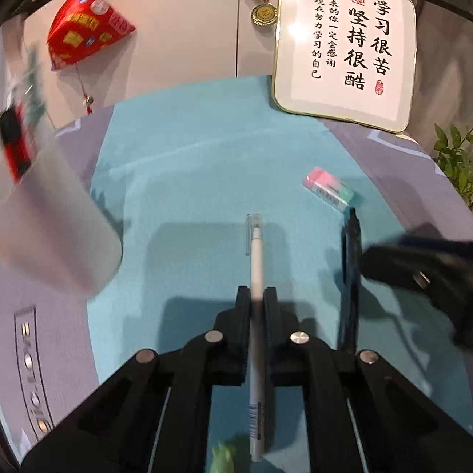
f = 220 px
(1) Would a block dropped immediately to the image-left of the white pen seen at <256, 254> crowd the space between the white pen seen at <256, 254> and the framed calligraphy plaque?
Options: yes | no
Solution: no
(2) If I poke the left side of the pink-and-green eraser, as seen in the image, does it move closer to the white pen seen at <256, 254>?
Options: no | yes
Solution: no
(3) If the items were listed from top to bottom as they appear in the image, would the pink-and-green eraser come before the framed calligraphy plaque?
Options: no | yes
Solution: no
